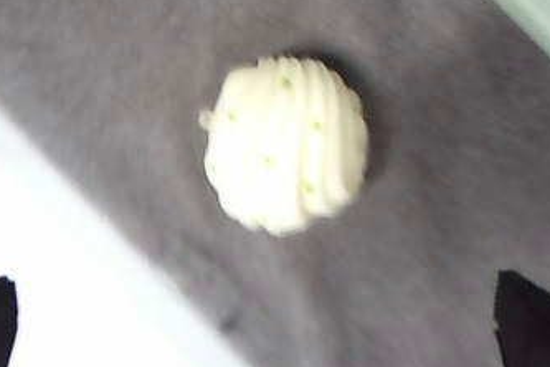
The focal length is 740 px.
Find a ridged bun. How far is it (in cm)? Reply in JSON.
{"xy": [284, 142], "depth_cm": 23.5}
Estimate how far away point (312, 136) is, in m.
0.234
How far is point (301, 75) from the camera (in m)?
0.239
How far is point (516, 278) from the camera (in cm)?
12.2
